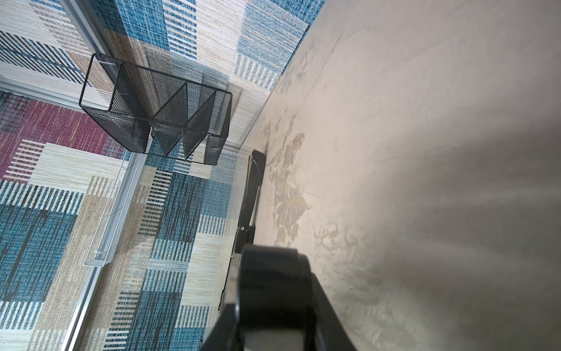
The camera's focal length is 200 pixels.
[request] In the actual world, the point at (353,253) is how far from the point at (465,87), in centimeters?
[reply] 10.4
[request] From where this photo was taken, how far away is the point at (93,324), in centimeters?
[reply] 65.4
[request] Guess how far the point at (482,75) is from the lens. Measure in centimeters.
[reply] 8.5
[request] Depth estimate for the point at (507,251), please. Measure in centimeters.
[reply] 6.8
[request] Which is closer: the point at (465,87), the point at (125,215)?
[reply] point at (465,87)
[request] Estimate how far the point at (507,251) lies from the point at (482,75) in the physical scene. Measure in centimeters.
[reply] 6.8
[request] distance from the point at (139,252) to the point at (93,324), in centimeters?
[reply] 23.1
